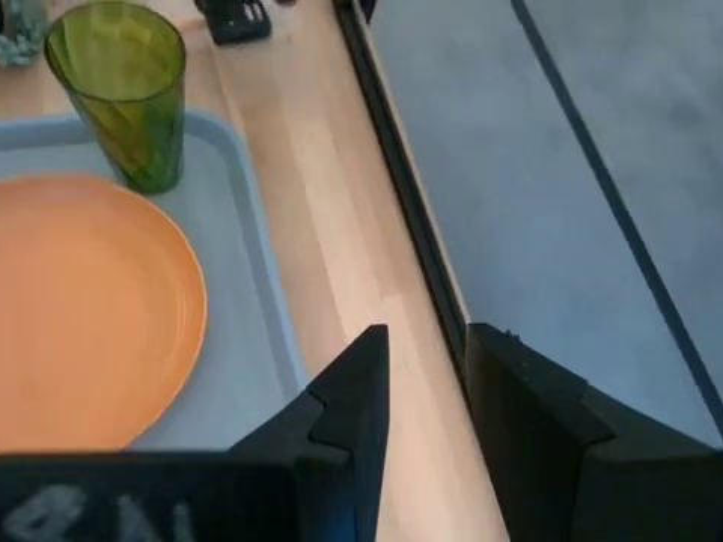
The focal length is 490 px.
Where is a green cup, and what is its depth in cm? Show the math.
Pixel: (115, 51)
Opposite edges: (84, 121), (184, 59)
Size in the image = √((184 − 84)² + (121 − 59)²) = 118 px
Real size ≈ 8.7 cm
Distance = focal length × real size / size in the image = 490 × 8.7 / 118 = 36.1 cm
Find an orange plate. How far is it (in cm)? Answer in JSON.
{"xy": [51, 295], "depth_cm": 41.0}
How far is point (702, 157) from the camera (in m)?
1.930
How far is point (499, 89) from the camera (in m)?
1.765
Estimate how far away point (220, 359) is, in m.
0.436
